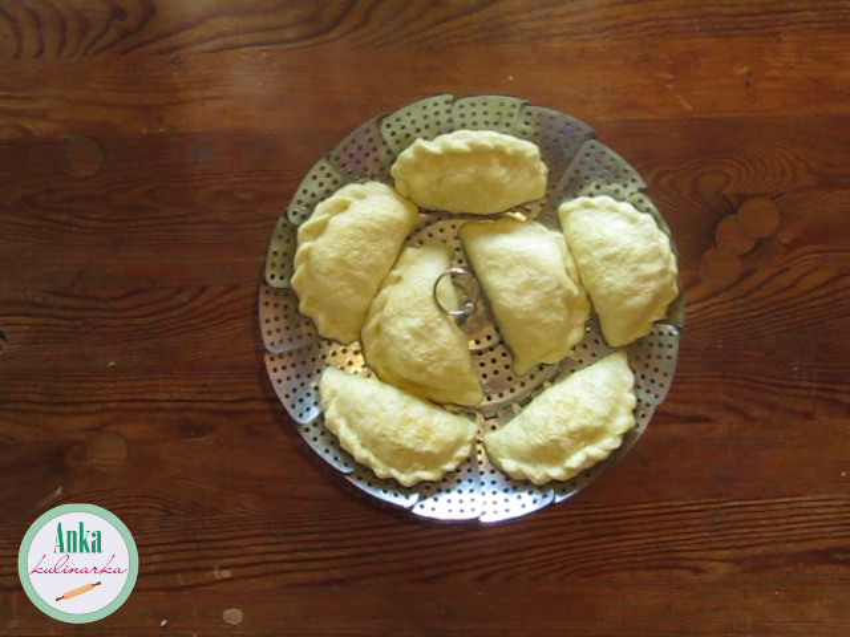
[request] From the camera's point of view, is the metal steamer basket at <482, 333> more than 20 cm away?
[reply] Yes.
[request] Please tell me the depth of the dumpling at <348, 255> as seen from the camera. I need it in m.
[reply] Roughly 0.473 m from the viewpoint.
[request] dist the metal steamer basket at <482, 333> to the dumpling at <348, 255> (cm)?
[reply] The distance is about 9.3 cm.
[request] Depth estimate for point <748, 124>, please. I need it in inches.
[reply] Estimated at 19.6 in.
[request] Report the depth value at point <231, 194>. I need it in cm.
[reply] Point <231, 194> sits about 49.7 cm away.
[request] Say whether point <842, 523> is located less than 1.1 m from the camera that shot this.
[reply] Yes.
